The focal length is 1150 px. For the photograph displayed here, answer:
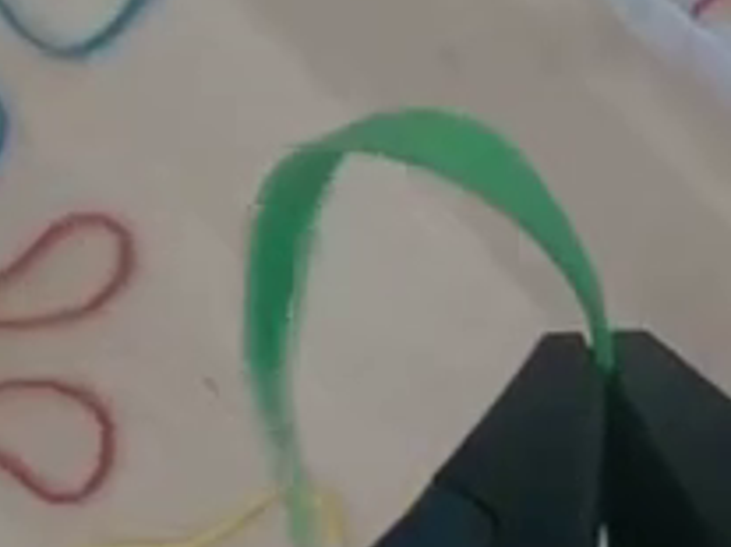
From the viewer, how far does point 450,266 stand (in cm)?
29.1

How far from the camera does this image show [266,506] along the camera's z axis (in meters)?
0.295

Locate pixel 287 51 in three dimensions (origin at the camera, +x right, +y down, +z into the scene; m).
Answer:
(-0.020, -0.060, 0.308)

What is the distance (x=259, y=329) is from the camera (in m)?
0.301

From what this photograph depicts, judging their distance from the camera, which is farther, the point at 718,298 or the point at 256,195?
the point at 256,195

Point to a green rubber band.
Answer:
(453, 146)

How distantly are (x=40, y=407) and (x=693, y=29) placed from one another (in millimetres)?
196

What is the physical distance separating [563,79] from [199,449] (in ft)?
0.436

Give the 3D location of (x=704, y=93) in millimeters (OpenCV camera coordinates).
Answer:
(85, -45, 280)

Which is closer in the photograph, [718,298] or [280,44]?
[718,298]

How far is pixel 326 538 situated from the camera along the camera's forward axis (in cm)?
29.1

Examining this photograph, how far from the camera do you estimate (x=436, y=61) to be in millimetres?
298

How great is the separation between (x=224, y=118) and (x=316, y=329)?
0.063m

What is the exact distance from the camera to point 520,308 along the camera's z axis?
28.6 cm

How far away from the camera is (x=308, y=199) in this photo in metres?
0.302

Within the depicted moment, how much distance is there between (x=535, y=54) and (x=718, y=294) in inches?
3.01

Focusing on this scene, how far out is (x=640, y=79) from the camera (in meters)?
0.285
